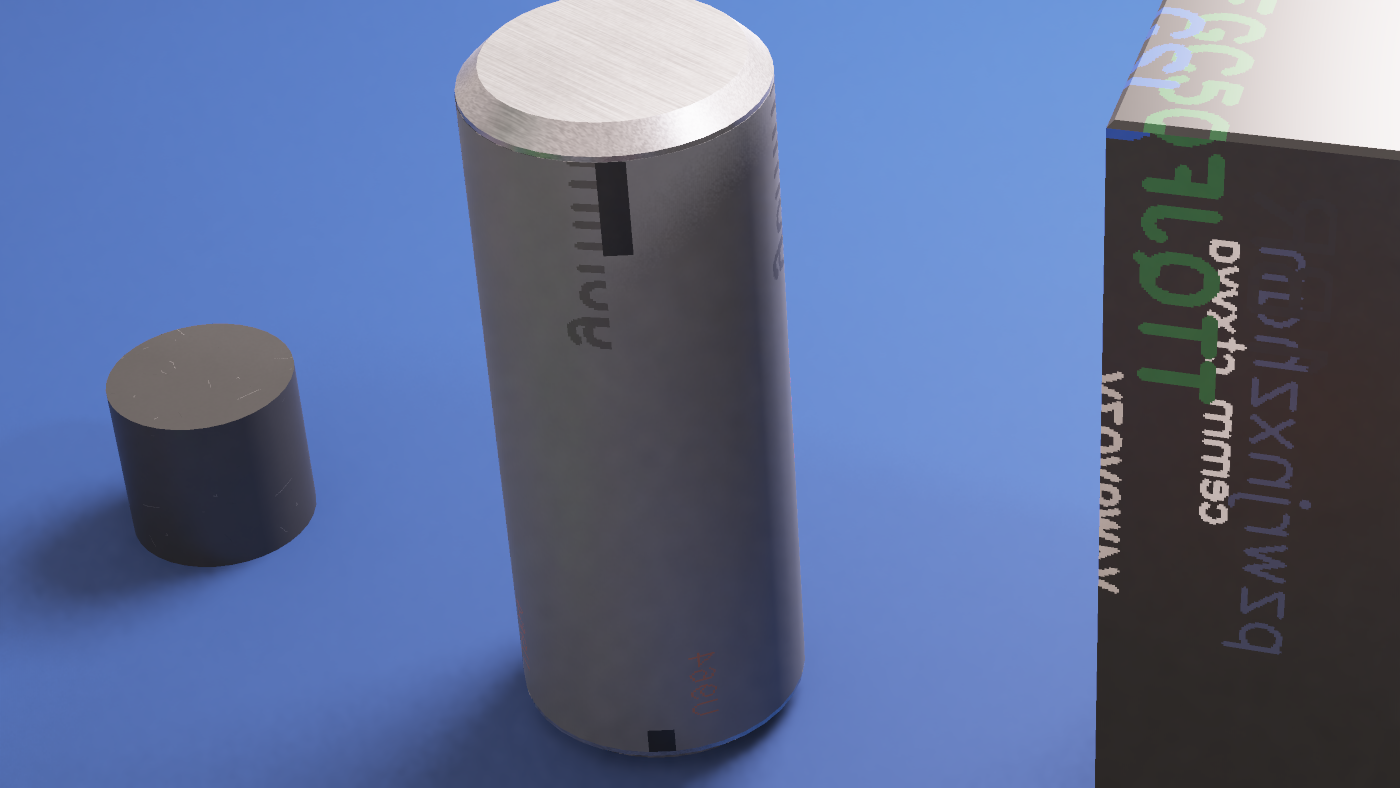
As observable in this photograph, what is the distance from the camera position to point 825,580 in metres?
0.602

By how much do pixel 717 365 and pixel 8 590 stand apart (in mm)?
181

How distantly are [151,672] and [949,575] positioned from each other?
157mm

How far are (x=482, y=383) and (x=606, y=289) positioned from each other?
0.171 m

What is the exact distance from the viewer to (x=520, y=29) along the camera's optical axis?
1.685 ft

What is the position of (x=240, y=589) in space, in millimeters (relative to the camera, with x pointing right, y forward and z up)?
(-92, 611, -39)

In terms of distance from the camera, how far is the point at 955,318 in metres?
0.676

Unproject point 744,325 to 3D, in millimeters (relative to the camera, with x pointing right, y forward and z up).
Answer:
(7, 513, 12)

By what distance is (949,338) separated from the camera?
2.198ft

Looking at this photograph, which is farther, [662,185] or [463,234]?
[463,234]

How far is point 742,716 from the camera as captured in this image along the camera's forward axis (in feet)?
1.827

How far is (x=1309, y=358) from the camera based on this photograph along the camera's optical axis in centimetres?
36.6

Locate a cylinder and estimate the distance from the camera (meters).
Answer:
(212, 444), 0.601 meters

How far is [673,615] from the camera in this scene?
53.8 cm

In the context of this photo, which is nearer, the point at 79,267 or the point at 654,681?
the point at 654,681

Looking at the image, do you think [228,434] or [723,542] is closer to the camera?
[723,542]

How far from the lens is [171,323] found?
69.4 centimetres

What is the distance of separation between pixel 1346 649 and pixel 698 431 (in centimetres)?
15.6
